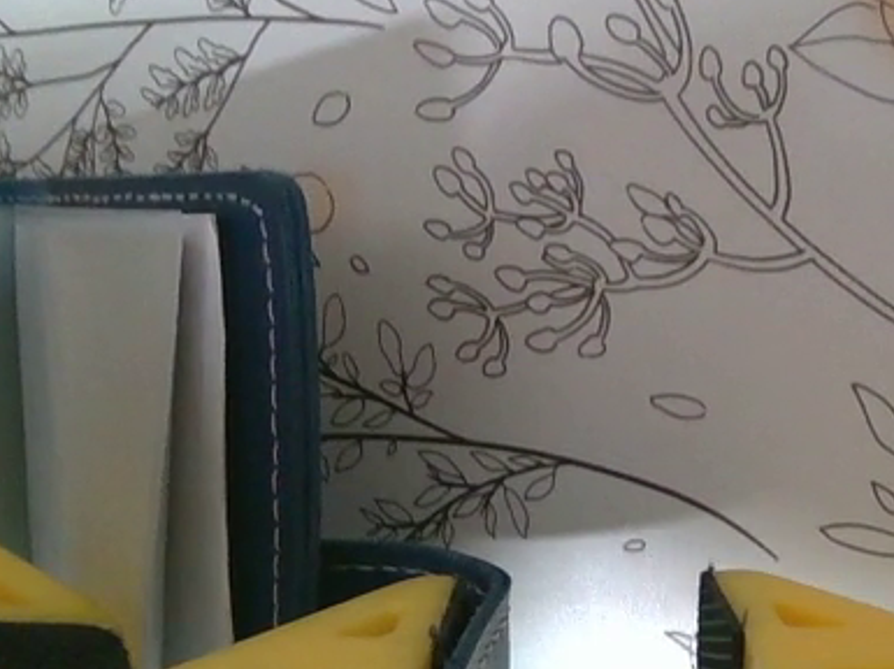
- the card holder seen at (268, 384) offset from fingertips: Left: 1.3 in, up: 0.8 in, forward: 0.5 in
